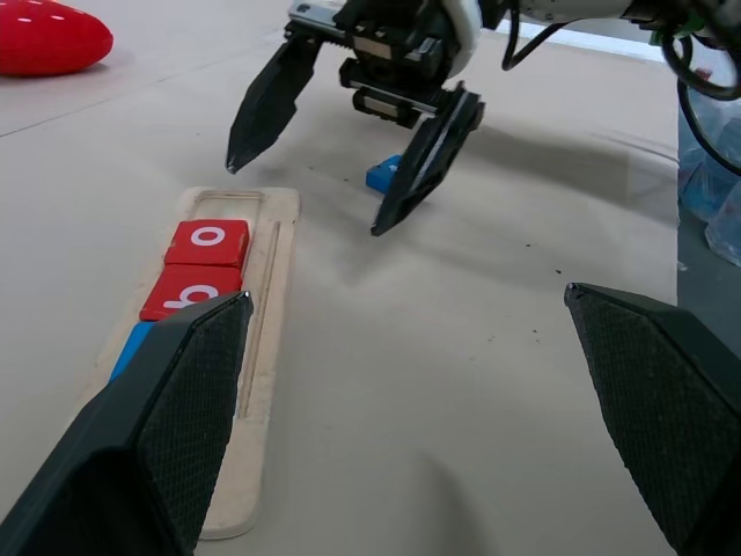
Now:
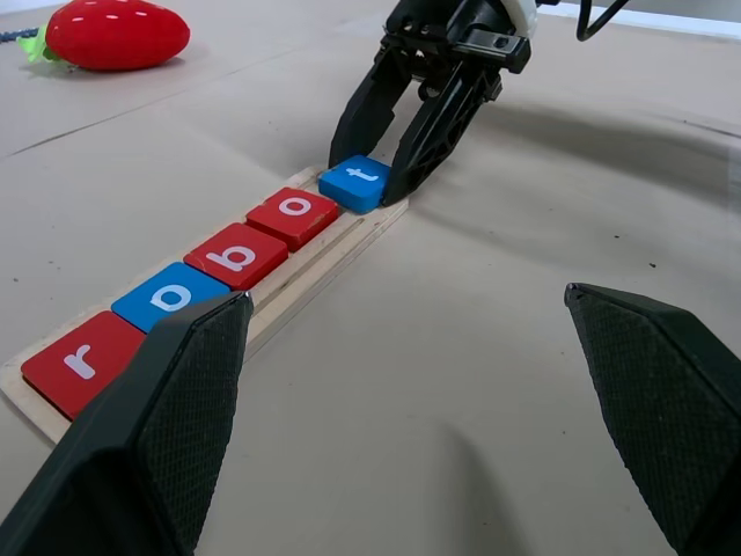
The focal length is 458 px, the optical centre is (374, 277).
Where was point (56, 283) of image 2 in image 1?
out of view
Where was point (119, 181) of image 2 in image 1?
[36, 197]
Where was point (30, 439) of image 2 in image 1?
out of view
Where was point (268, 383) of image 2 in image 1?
hidden
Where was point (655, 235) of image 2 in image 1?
[559, 245]
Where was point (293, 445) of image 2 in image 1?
hidden
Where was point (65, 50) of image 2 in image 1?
out of view
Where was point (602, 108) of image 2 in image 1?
[519, 122]
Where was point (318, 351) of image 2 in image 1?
hidden
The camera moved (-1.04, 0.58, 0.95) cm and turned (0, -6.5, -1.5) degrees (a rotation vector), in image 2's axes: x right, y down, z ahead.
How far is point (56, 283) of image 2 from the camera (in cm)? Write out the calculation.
Same point in image 1: out of view, so can't triangulate
Estimated depth ≈ 18.6 cm
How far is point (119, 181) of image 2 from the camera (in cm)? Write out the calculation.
Same point in image 1: (36, 197)
Lens distortion: too large to triangulate
Estimated depth ≈ 24.5 cm
